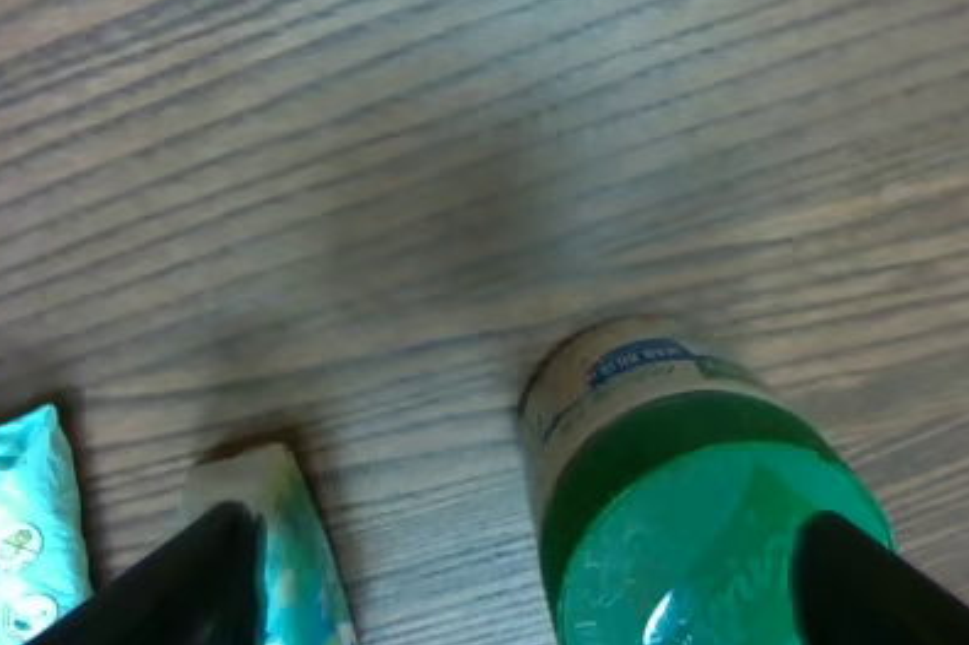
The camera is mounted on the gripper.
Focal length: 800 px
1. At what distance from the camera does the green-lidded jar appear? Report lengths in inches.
5.4 inches.
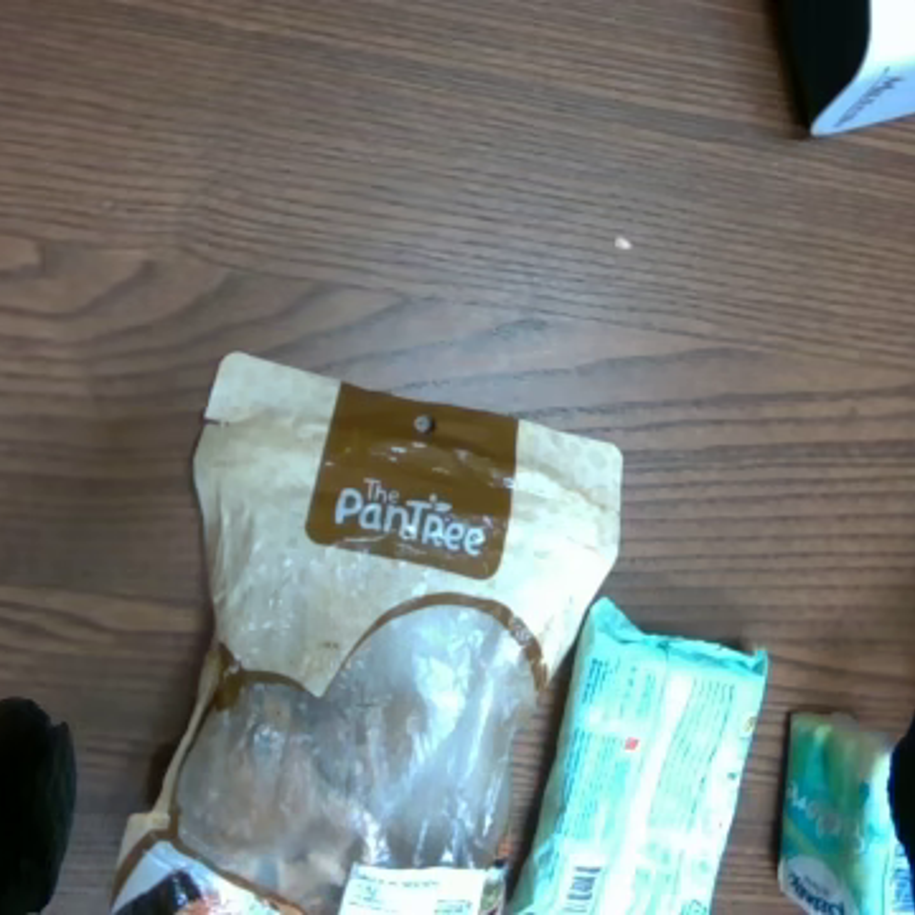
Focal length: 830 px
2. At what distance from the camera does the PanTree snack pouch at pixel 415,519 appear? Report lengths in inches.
11.3 inches.
